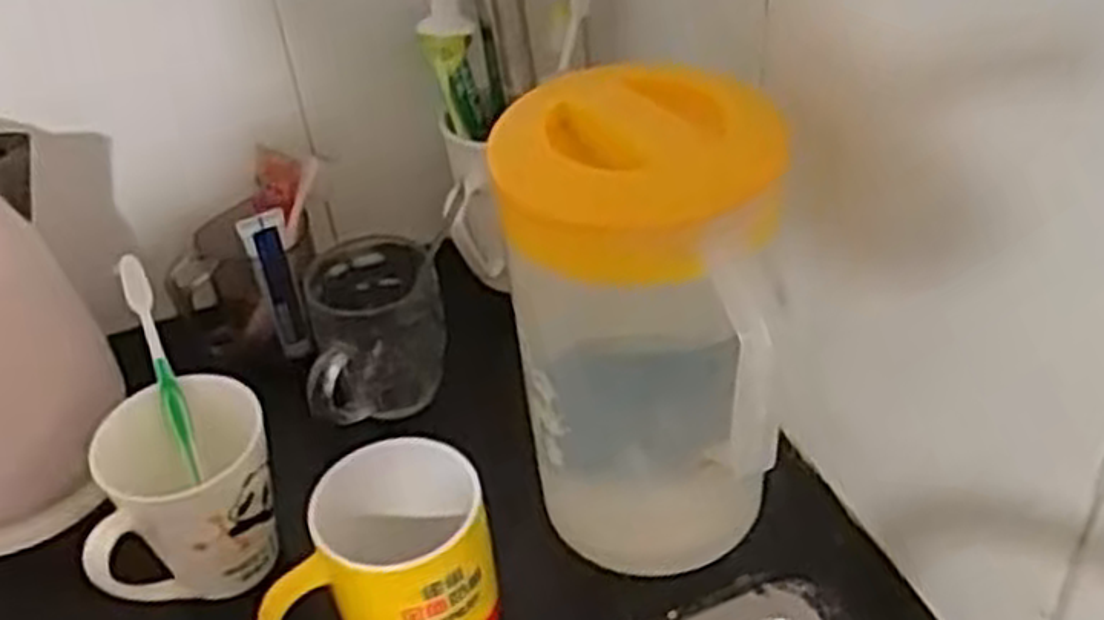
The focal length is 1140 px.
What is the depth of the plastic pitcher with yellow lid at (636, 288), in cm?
55.9
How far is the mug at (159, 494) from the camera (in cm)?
58.8
